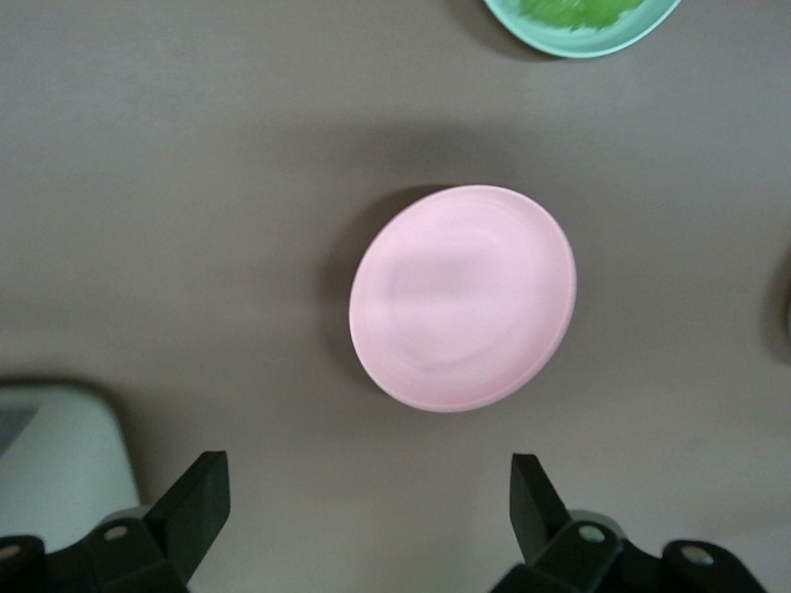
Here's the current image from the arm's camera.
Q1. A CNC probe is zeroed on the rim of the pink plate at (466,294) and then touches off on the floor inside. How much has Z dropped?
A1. 0.022 meters

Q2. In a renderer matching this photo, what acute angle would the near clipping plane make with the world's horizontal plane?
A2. 24°

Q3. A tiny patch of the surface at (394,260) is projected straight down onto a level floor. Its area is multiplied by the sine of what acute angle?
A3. 76°

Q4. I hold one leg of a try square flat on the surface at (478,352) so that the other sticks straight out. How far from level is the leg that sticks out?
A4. 78°

